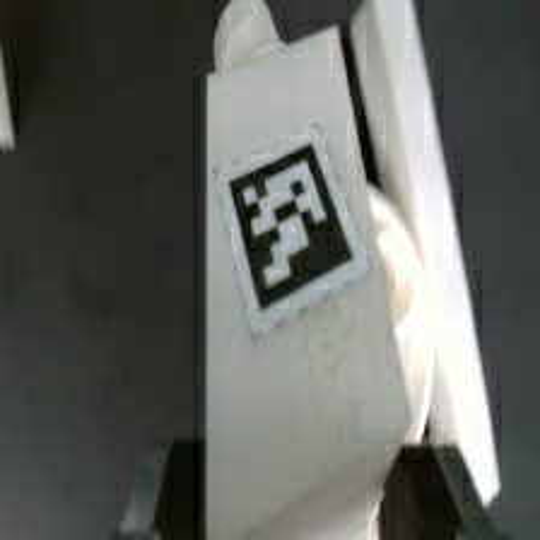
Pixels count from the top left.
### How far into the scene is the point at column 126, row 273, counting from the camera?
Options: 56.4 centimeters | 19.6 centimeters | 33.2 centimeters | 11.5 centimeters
19.6 centimeters

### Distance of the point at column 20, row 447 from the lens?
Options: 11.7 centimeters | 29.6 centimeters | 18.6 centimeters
18.6 centimeters

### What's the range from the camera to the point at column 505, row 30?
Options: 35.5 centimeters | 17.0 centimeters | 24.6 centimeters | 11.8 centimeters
24.6 centimeters

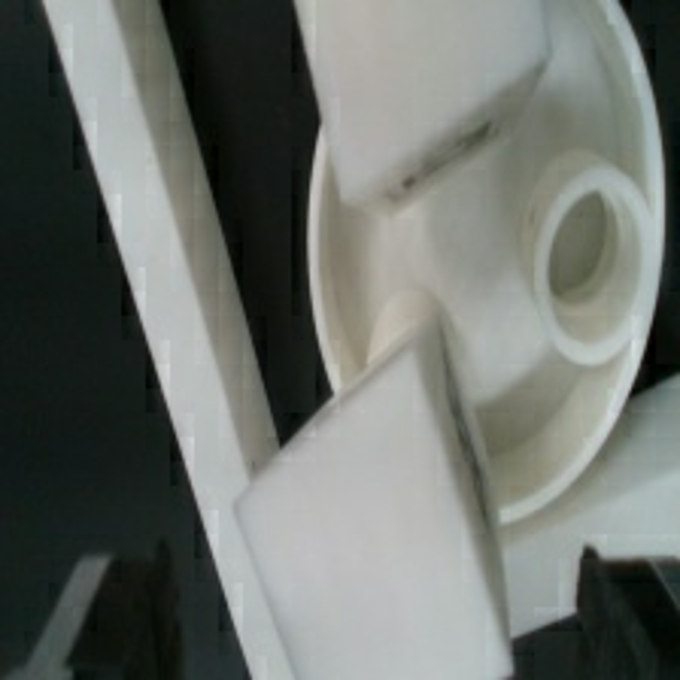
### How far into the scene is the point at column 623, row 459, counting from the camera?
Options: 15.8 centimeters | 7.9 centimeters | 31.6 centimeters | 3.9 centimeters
15.8 centimeters

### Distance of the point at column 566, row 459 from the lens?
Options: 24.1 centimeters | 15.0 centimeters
15.0 centimeters

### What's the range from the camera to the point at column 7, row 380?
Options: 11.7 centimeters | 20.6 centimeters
20.6 centimeters

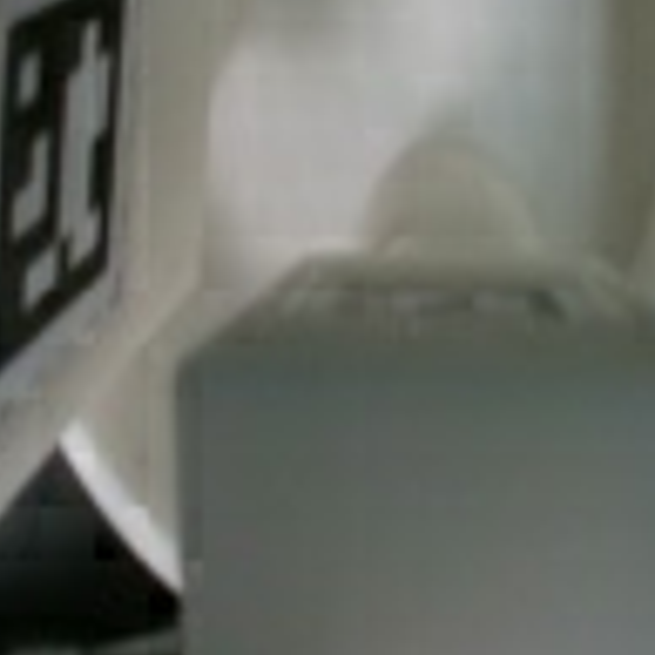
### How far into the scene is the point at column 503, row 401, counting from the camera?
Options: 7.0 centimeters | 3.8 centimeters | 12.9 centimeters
7.0 centimeters

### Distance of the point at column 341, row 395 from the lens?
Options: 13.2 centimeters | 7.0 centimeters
7.0 centimeters

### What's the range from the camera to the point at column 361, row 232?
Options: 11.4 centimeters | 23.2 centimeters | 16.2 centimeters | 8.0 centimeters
16.2 centimeters

